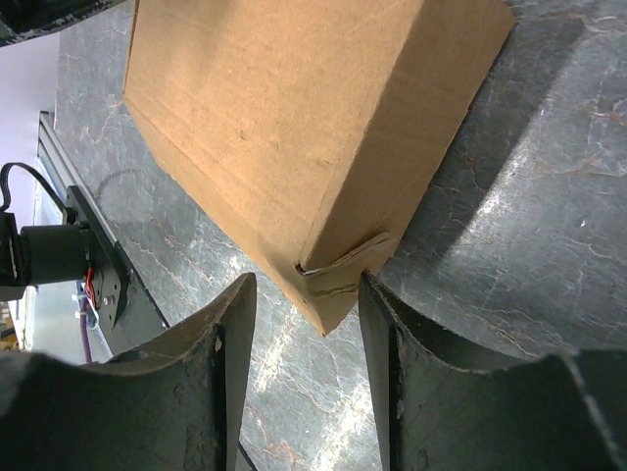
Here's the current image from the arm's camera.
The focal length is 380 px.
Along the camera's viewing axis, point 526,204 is 12.4 cm out.
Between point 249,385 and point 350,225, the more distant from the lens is point 249,385.
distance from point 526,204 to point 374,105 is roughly 6.4 cm
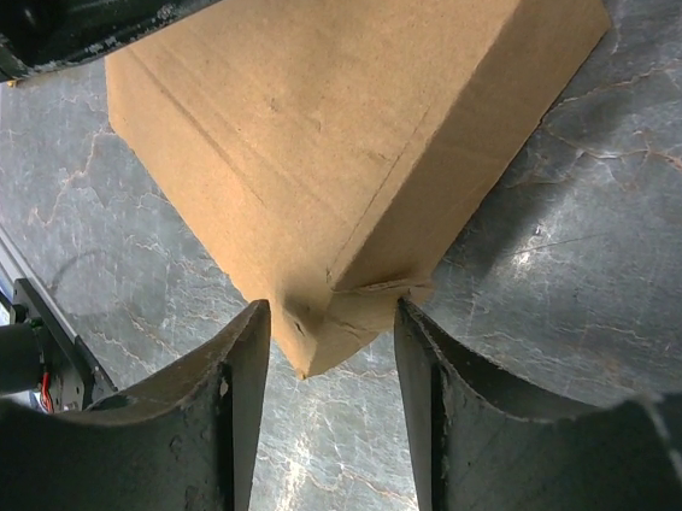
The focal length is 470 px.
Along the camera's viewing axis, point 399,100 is 11.1 cm out.
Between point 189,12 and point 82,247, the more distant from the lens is point 82,247.
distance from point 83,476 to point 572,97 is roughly 14.4 cm
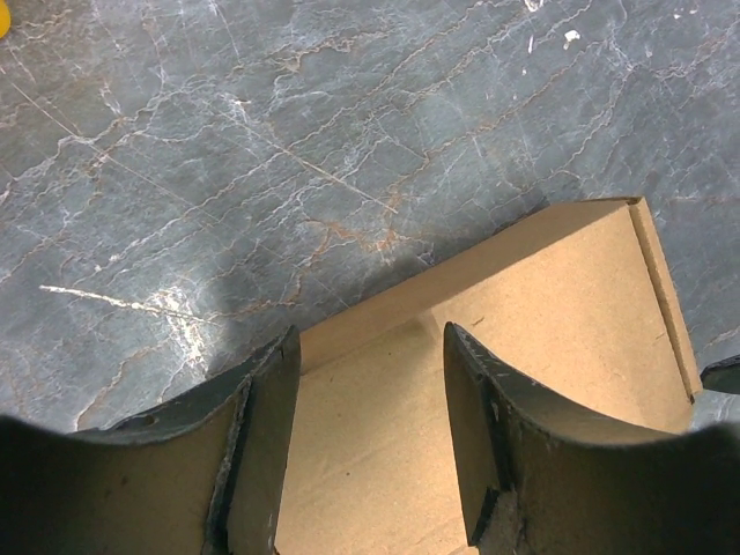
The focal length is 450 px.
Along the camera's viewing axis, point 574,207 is 19.7 cm out.
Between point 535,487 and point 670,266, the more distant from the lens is point 670,266.
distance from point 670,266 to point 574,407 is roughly 20.6 cm
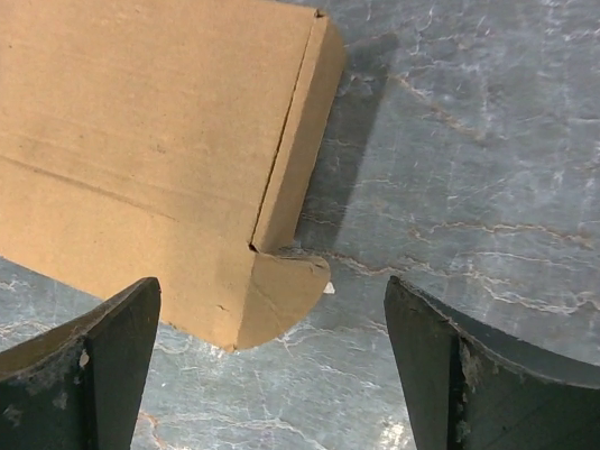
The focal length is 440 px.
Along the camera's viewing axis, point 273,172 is 16.6 cm out.
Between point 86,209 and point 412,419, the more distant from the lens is point 86,209.
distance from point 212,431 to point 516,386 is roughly 20.2 cm
